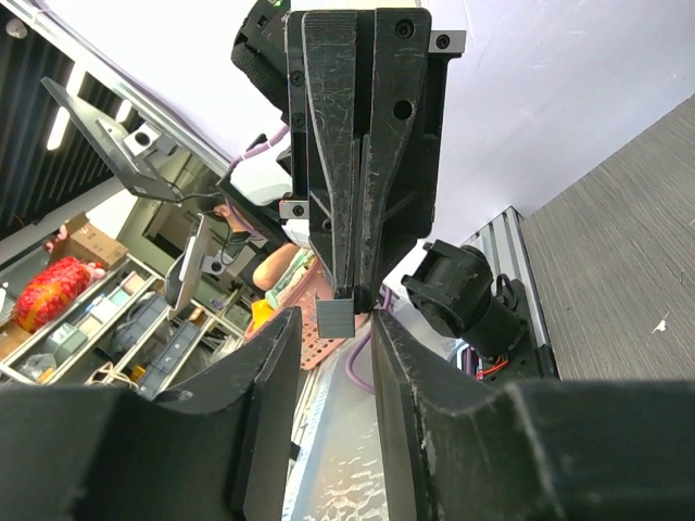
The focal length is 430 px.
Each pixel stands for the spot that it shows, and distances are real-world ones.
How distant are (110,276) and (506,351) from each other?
3.664 m

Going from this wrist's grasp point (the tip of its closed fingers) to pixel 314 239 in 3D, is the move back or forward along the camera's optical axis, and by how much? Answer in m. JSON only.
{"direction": "forward", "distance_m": 0.055}

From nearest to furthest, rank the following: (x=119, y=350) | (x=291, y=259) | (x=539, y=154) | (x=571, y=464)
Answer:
(x=571, y=464) → (x=539, y=154) → (x=291, y=259) → (x=119, y=350)

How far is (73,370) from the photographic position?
311.1 cm

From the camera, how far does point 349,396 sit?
761 millimetres

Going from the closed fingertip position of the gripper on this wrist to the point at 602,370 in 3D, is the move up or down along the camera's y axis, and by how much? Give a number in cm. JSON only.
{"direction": "down", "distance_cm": 7.8}

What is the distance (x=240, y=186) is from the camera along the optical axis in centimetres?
49.7

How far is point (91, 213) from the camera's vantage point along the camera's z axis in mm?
3761

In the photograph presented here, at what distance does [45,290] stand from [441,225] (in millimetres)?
3358

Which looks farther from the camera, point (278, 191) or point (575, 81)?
point (575, 81)

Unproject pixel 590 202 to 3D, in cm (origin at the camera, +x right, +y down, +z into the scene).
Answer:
(33.0, -8.4, 56.3)

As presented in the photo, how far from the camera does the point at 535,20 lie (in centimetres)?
57.5

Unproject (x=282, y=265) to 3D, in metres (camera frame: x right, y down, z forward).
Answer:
(-0.136, 0.000, 0.990)

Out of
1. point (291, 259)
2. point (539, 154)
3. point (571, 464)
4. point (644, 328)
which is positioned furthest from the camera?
point (291, 259)

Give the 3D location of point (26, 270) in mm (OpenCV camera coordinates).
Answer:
(-2539, 44, 3401)

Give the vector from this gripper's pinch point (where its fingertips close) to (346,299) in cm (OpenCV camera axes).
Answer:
(0.4, -0.7, -0.9)

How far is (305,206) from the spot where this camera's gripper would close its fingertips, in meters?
0.085

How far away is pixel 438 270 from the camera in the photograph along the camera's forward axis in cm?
45.2

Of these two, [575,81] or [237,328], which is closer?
[575,81]

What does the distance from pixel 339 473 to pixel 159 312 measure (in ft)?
11.094

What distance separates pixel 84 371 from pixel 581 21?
3.612m

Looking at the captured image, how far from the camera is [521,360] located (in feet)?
1.510

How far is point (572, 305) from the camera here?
46.7cm

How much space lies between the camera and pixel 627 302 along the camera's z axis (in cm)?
40.9

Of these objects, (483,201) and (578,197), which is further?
(483,201)

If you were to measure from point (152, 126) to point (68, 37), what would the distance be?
0.618ft

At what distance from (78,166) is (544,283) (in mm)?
4170
